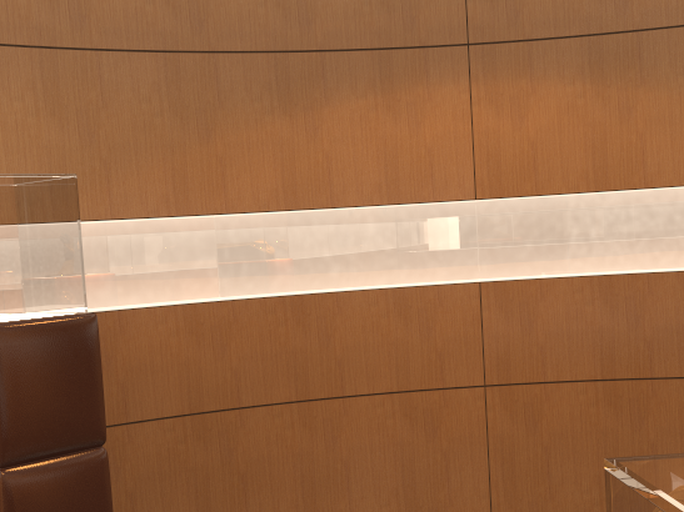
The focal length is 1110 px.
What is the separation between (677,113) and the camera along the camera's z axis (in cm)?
534

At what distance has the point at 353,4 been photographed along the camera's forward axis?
212 inches

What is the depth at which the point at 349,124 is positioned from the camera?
537cm

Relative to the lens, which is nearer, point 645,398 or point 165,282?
point 165,282

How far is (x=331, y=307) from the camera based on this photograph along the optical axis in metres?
5.36

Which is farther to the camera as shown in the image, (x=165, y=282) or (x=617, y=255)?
(x=617, y=255)

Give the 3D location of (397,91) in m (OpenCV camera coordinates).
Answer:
(0.26, -0.79, 5.41)

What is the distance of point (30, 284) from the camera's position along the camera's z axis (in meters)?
3.80

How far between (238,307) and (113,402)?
0.74 m

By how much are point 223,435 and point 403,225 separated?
134 cm

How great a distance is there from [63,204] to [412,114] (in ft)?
6.79

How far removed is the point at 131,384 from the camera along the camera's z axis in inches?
195

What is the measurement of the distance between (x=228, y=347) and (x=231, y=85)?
48.1 inches

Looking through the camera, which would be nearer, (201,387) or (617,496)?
(617,496)

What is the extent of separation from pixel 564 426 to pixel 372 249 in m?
1.30

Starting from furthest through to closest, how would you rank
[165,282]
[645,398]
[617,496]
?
[645,398] → [165,282] → [617,496]

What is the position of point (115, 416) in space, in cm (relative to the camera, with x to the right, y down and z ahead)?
(-101, 72, 491)

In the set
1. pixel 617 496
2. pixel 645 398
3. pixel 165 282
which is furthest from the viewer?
pixel 645 398

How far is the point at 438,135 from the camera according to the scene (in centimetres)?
544

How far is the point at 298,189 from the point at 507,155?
103cm

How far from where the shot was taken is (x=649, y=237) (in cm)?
539

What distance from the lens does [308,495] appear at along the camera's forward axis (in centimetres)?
532

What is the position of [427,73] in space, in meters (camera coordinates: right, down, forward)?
(0.41, -0.88, 5.43)
